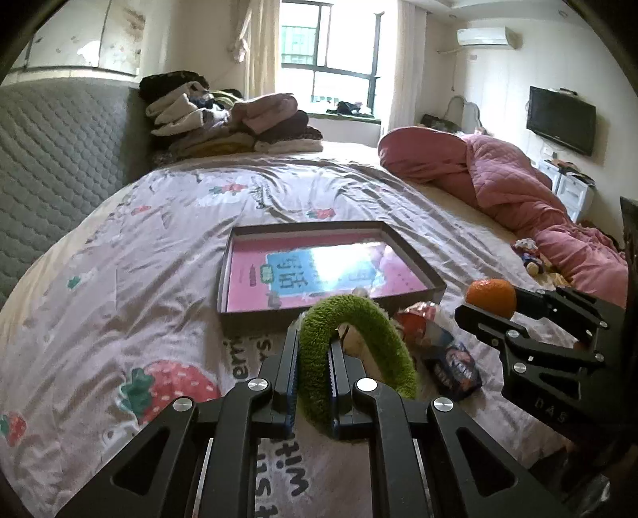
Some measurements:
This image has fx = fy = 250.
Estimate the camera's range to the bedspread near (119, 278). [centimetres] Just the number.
31.6

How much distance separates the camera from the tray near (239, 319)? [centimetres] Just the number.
25.8

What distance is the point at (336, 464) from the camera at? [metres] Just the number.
0.160

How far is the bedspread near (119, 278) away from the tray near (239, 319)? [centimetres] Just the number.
25.4

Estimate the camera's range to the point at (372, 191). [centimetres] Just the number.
68.0

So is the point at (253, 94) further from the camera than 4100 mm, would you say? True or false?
False.

